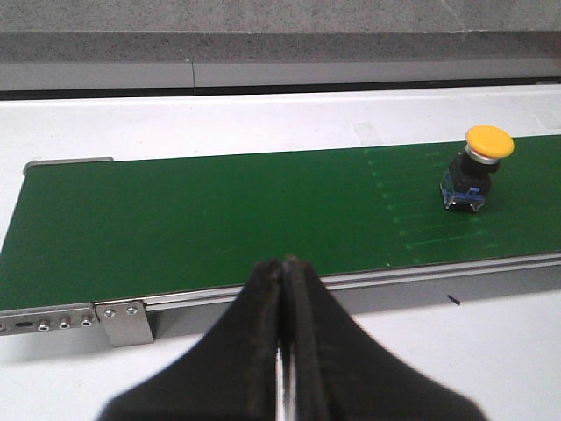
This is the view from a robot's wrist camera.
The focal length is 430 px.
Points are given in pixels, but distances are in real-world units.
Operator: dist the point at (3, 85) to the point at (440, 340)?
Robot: About 59.4 centimetres, straight-line.
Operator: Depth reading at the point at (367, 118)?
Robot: The point at (367, 118) sits about 59.9 centimetres away.
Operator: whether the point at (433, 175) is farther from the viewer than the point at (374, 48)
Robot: no
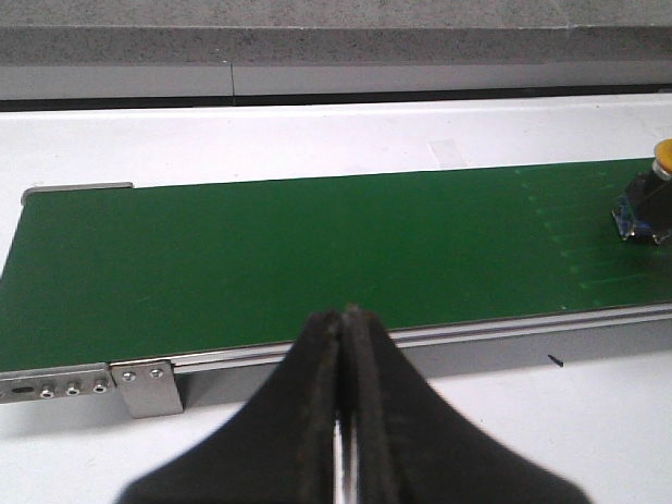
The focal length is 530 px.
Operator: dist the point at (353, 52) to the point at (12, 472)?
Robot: About 47.1 centimetres, straight-line.
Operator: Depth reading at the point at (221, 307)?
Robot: The point at (221, 307) sits about 34.6 centimetres away.
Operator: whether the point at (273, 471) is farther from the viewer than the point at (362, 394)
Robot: no
